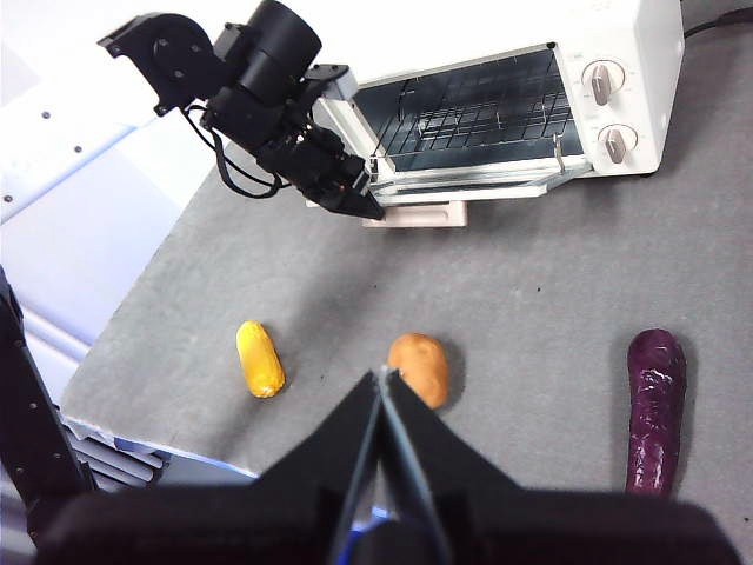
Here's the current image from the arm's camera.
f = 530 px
how far sideways is the orange-brown potato from the tool tip
Round it.
3 centimetres right to line up with the orange-brown potato.

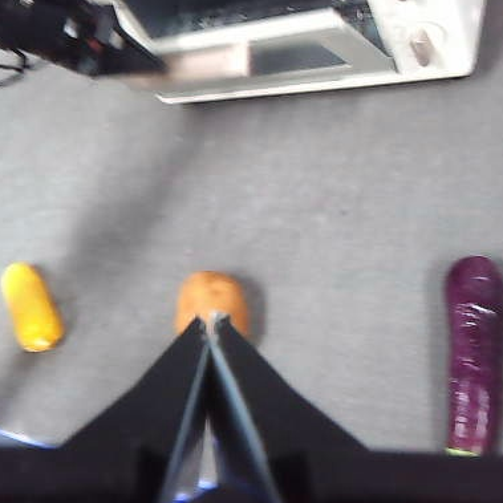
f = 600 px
how far sideways is the dark purple eggplant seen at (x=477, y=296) from the tool tip
Round it.
19 centimetres right to line up with the dark purple eggplant.

